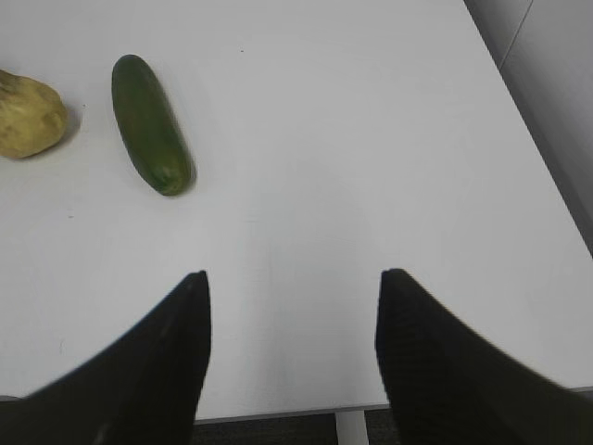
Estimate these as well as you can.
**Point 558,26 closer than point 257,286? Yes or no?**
No.

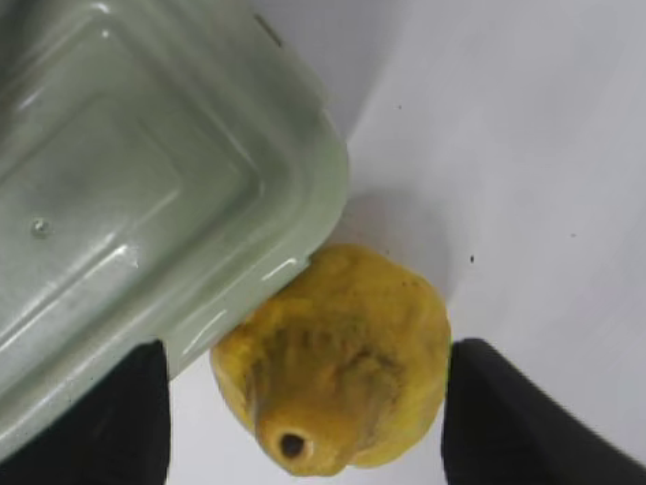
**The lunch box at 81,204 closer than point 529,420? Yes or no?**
No.

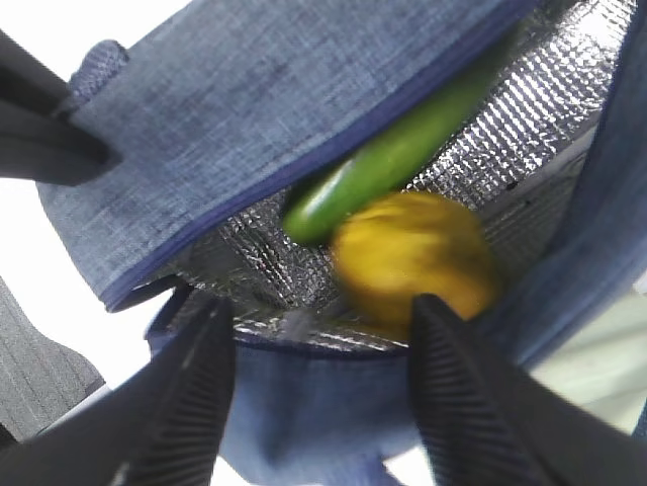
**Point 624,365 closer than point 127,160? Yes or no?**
No.

